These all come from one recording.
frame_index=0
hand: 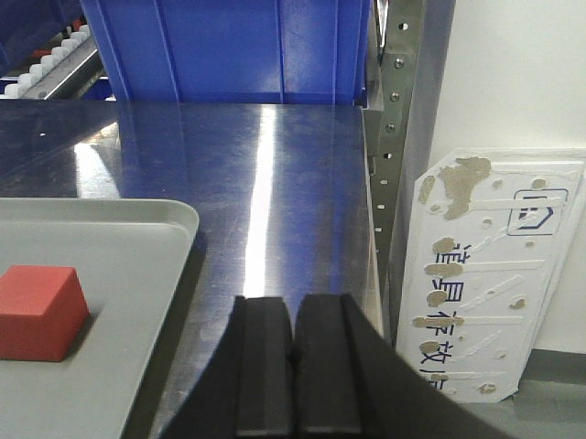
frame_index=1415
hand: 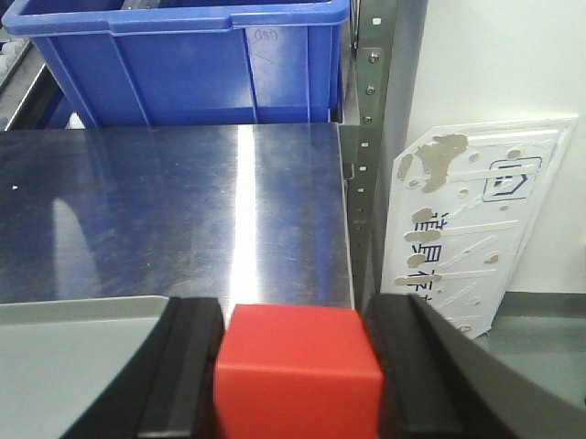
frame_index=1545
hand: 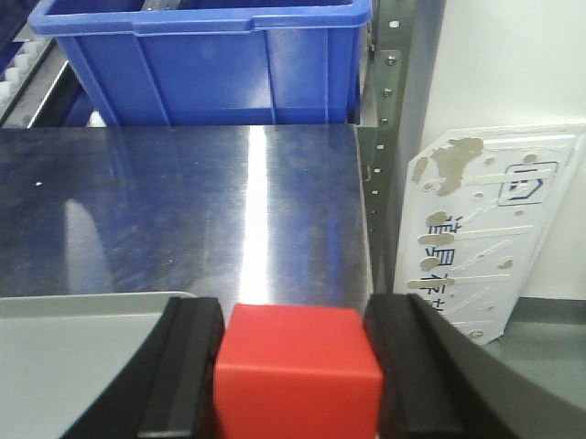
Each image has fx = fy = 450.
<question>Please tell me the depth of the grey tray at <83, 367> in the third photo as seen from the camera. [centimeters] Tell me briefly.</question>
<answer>Roughly 33.5 cm.</answer>
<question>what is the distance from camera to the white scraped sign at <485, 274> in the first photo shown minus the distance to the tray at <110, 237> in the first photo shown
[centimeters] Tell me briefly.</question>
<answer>Roughly 59.4 cm farther from the camera.</answer>
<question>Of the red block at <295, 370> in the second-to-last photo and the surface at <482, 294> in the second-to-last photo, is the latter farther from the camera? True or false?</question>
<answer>True</answer>
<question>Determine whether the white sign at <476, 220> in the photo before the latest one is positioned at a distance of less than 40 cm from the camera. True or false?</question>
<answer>False</answer>
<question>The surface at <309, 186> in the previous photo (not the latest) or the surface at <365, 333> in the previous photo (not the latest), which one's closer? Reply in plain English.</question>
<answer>The surface at <365, 333> in the previous photo (not the latest), it seems.</answer>
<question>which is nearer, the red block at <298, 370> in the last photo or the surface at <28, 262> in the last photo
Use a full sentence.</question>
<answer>The red block at <298, 370> in the last photo is in front.</answer>
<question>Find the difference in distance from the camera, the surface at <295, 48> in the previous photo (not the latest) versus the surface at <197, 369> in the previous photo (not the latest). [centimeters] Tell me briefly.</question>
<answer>That's about 40.6 cm.</answer>
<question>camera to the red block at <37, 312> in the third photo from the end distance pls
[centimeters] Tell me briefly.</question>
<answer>About 22.2 cm from the camera.</answer>
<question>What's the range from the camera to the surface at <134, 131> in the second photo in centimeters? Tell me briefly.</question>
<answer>Approximately 56.4 cm.</answer>
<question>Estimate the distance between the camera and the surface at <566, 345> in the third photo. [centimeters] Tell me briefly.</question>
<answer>120.8 cm from the camera.</answer>
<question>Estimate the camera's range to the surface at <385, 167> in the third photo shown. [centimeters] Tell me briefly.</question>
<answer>I'd estimate 78.2 cm.</answer>
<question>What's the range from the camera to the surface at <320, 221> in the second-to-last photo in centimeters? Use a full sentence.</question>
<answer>The camera is 43.4 cm from the surface at <320, 221> in the second-to-last photo.</answer>
